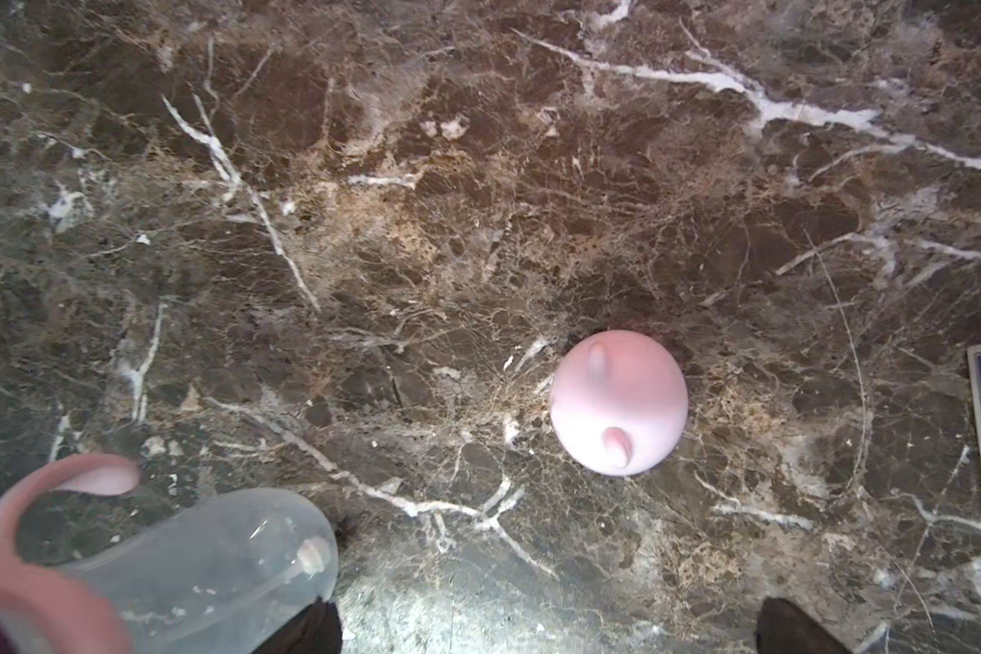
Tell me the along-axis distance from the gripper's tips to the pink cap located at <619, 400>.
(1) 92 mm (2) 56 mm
(1) 92 mm
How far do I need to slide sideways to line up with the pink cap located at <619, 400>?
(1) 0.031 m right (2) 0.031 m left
(1) 0.031 m right
